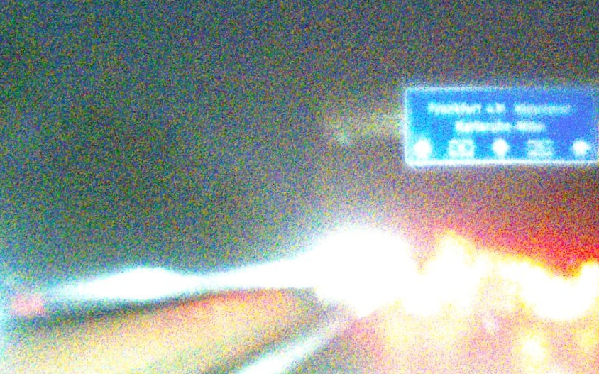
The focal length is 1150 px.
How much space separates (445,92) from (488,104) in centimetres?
212

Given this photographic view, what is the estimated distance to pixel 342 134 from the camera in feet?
178

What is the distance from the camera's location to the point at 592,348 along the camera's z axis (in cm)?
5286

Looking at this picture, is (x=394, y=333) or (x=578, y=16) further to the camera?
(x=578, y=16)

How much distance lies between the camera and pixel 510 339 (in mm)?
53066

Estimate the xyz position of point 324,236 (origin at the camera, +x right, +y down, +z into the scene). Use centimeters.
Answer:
(118, 220, 5399)

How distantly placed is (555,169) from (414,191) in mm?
6739

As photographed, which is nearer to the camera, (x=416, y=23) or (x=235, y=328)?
(x=235, y=328)

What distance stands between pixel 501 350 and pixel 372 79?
1355 cm

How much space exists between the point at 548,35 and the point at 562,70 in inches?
64.9

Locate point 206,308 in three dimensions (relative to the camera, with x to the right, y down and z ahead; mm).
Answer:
(-1421, 1792, 18001)

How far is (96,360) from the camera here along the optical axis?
39.0 ft

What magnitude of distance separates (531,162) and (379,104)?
762cm

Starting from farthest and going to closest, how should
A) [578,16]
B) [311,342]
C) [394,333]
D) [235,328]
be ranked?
1. [578,16]
2. [394,333]
3. [311,342]
4. [235,328]

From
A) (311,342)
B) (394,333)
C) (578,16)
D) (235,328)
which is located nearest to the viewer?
(235,328)

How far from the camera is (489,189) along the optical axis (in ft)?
175

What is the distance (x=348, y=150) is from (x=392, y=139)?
2126 mm

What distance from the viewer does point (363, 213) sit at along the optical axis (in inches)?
2129

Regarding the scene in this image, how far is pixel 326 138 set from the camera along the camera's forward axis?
54.5 m

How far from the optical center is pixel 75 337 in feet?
37.3

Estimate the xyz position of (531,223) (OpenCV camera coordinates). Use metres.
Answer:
(10.89, 1.60, 53.16)

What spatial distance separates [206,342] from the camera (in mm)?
17340

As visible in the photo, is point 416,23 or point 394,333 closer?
point 394,333
